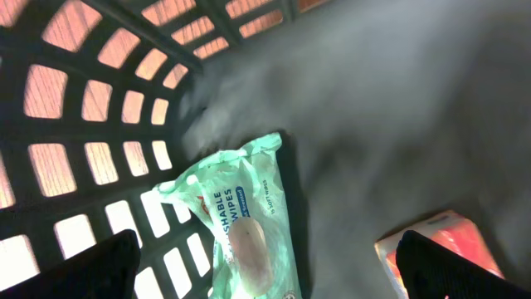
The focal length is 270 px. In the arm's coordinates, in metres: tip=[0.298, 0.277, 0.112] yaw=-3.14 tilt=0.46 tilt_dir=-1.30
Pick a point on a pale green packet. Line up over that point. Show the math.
Pale green packet: pixel (233, 179)
Where the gripper would land: (281, 203)
Offset right in the picture ≈ -0.027 m
Offset up in the picture ≈ 0.015 m
Picture right, in the arm's axes = (cos(yaw), sin(yaw)) = (cos(-3.14), sin(-3.14)) = (-1.000, -0.002)
Picture up, in the arm's axes = (-sin(yaw), cos(yaw)) = (0.002, -1.000)
Move = offset right * picture right + offset up * picture up = -0.027 * (-1.000, -0.002) + 0.015 * (0.002, -1.000) = (0.027, -0.015) m
Goal = tip + move = (0.298, 0.277) + (0.027, -0.015) = (0.325, 0.262) m
Distance to move = sqrt(0.027^2 + (-0.015)^2) = 0.031 m
Already lined up (within 0.02 m)? 0.031 >= 0.02, so no
